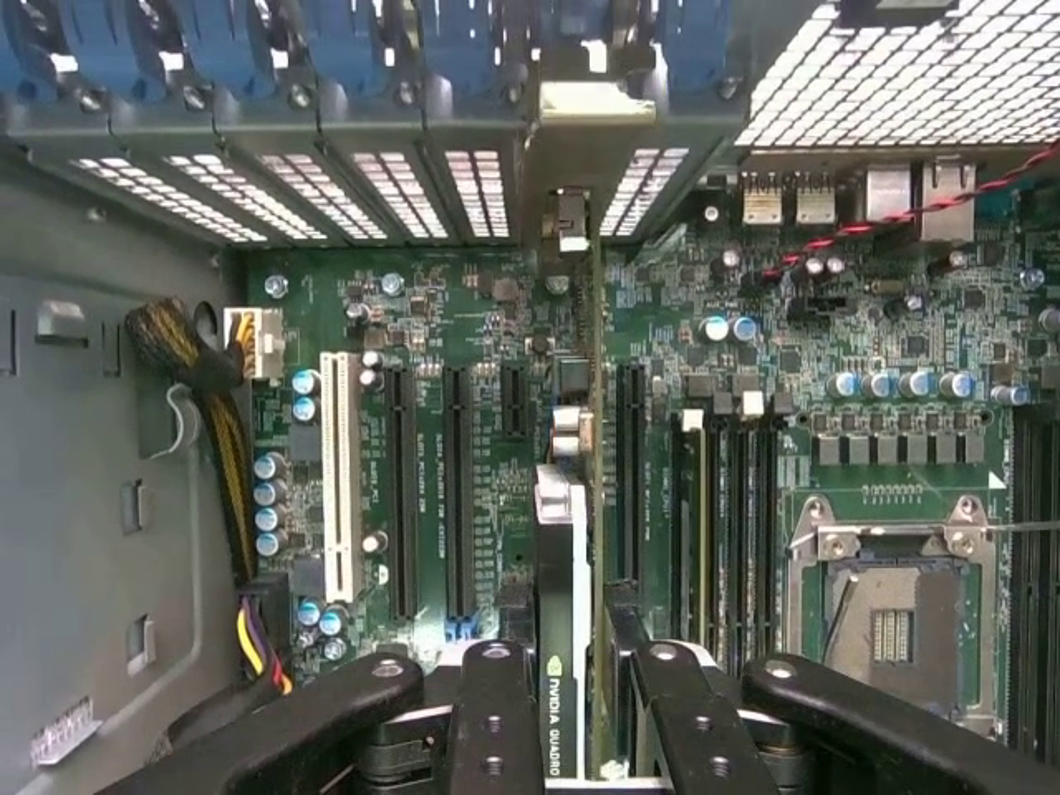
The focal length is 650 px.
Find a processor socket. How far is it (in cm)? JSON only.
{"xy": [895, 623], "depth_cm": 23.6}
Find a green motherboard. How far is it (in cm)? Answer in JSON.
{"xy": [497, 317], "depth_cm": 23.4}
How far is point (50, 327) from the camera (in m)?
0.146
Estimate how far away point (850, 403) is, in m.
0.235
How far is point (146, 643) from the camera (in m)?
0.182
